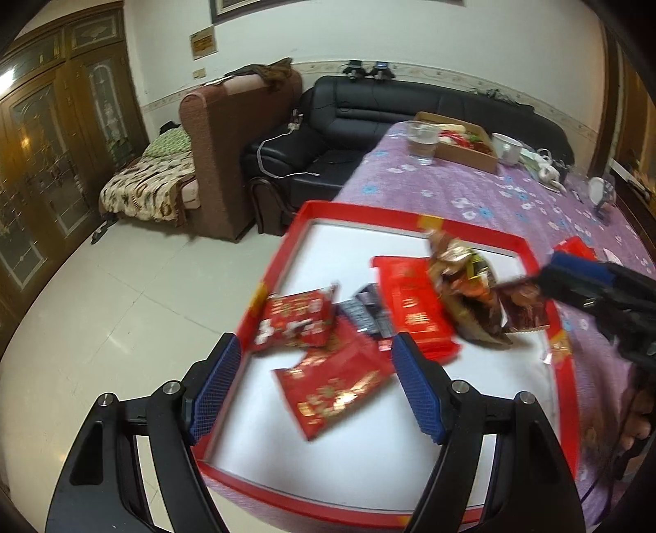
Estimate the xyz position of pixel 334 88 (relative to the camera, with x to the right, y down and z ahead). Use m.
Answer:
(0.119, -1.125, 1.285)

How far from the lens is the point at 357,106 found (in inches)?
50.86

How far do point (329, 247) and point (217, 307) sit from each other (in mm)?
1030

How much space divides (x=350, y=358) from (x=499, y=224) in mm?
297

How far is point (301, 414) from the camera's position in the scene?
127 millimetres

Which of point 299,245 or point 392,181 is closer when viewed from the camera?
point 299,245

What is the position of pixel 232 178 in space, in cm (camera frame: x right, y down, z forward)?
(-43.2, -47.1, 121.0)

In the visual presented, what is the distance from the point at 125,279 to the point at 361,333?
67.13 inches

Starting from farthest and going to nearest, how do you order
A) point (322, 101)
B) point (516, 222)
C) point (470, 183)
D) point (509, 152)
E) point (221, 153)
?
1. point (322, 101)
2. point (221, 153)
3. point (509, 152)
4. point (470, 183)
5. point (516, 222)

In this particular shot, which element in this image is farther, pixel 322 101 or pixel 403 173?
pixel 322 101

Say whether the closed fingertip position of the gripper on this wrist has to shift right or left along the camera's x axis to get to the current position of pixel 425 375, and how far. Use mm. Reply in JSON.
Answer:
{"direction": "right", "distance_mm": 39}

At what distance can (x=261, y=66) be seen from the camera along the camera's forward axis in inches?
42.12

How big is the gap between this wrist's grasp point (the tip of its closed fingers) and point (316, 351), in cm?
2.4

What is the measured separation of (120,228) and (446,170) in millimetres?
2442

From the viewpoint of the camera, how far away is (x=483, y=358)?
0.153m

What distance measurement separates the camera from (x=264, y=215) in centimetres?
142.1

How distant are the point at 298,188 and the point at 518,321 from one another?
3.800 feet

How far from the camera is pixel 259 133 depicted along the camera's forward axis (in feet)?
4.067

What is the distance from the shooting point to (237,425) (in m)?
0.134

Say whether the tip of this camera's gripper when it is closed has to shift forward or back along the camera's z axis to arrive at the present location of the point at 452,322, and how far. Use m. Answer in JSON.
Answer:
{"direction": "forward", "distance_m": 0.033}

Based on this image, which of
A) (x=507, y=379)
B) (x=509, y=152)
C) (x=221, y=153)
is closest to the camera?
(x=507, y=379)

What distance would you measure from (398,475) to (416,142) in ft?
1.575

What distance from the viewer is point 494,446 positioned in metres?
0.104

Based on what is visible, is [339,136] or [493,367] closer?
[493,367]

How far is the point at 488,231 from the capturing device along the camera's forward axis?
223mm

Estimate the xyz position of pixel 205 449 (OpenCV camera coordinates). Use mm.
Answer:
(-69, 112, 117)

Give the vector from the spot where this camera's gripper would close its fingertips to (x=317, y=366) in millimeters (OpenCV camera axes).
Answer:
(2, 22, 9)
